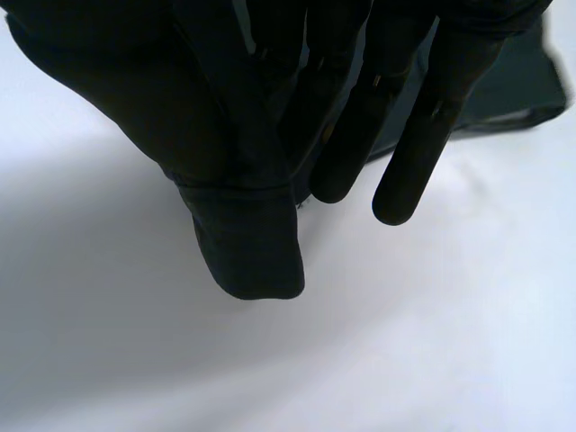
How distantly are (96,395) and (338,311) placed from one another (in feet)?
0.505

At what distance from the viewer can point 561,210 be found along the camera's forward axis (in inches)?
12.97

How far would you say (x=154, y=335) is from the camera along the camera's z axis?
0.697ft

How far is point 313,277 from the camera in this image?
0.242m

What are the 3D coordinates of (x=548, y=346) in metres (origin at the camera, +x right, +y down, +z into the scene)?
(0.220, 0.112, 0.292)

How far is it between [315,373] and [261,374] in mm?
37

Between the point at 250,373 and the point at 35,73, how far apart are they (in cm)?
22.7

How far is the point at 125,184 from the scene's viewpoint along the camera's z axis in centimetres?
21.7

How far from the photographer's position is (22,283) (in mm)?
196

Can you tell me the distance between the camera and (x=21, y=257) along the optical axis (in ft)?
0.649

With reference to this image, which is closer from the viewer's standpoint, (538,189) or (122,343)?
(122,343)

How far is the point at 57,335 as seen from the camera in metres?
0.198

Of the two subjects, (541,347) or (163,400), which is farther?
(541,347)

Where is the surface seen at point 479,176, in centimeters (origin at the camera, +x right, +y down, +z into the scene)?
(16.2, -3.0, 29.4)

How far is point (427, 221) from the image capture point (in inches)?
10.52

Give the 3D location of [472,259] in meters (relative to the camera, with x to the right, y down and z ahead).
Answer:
(0.148, 0.037, 0.277)

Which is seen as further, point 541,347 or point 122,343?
point 541,347

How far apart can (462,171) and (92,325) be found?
0.942ft

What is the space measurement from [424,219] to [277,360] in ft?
0.485

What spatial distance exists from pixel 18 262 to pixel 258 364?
153 millimetres

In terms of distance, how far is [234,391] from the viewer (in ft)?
0.725
